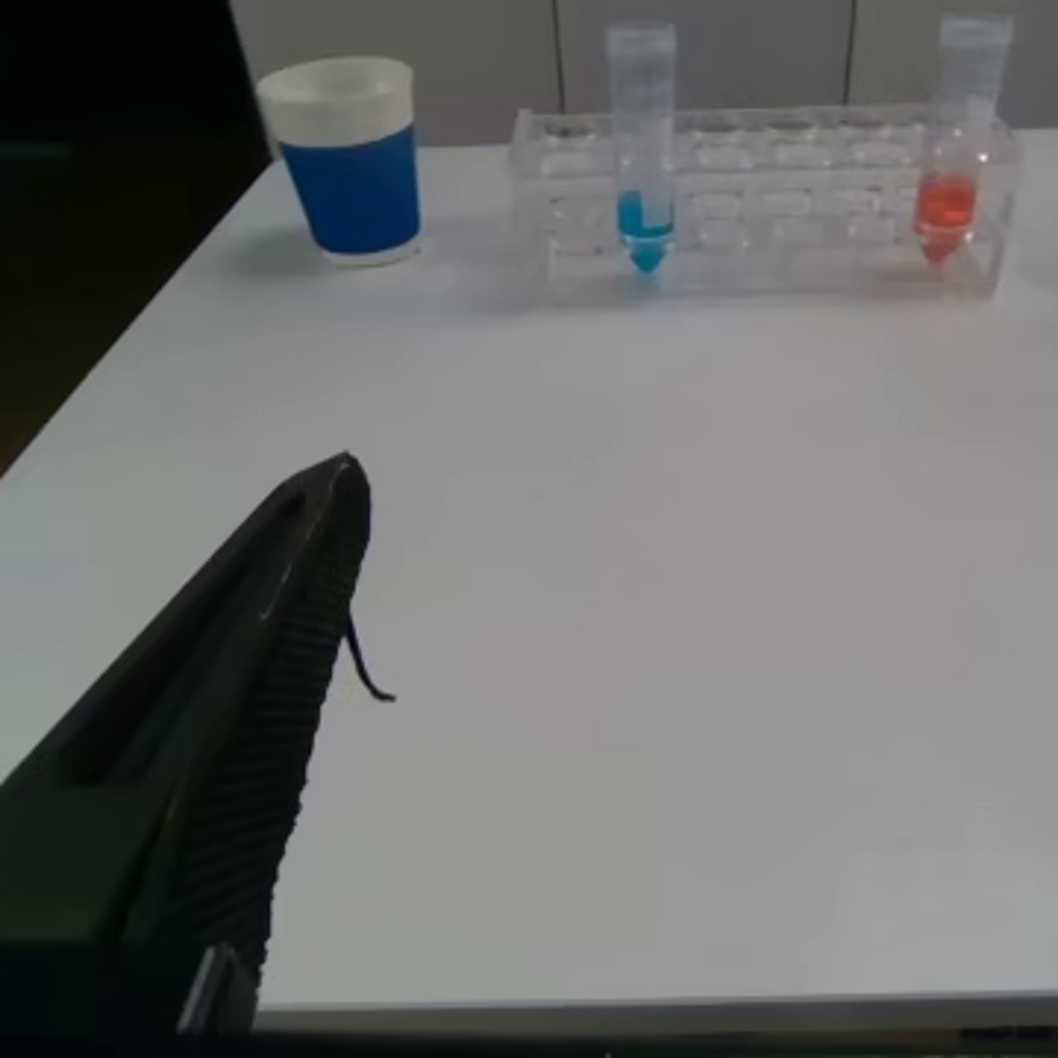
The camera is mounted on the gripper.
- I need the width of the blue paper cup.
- 6.5 cm
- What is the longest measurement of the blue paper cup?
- 10.7 cm
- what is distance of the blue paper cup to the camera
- 45.6 cm
